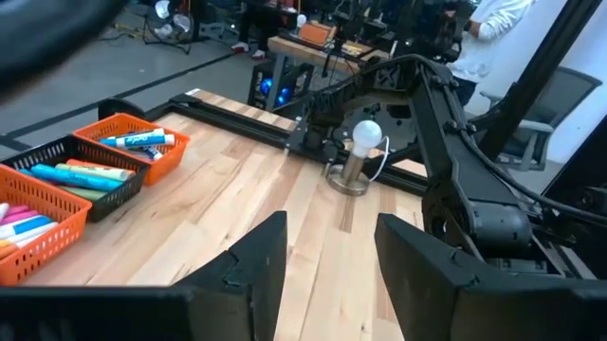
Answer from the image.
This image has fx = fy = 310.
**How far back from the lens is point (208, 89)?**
3.228 m

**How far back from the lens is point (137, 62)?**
3.357 m

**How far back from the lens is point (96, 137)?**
0.532 m

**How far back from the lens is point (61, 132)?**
2.005 m

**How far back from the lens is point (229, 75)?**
3.778 m

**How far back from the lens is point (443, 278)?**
0.065 m

